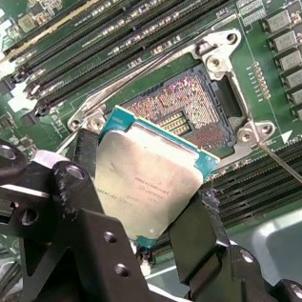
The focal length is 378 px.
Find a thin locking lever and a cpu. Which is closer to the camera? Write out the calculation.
Thin locking lever: at (301, 178), depth ≈ 22.7 cm
Cpu: at (147, 184), depth ≈ 14.2 cm
Comparison: 14.2 < 22.7
Closer to the camera: cpu
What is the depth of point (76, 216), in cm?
9.4
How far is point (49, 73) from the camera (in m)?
0.198
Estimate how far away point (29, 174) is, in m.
0.115
